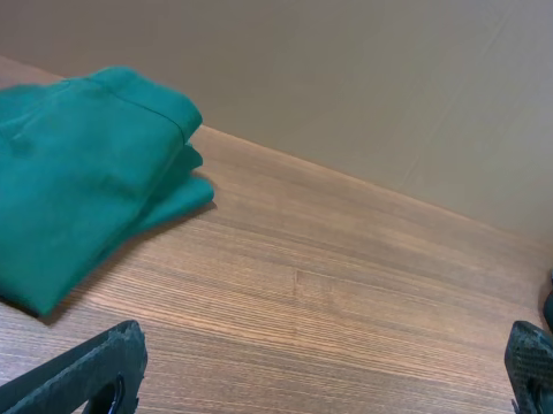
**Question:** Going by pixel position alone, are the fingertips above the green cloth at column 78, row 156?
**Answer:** No.

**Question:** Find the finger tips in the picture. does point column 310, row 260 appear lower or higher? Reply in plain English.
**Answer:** In the picture, point column 310, row 260 appears higher than the finger tips.

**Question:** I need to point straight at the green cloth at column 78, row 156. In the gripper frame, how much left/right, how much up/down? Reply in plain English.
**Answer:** Move 202 mm left and 23 mm down.

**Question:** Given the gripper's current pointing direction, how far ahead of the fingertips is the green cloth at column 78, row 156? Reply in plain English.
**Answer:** About 216 mm along the axis.

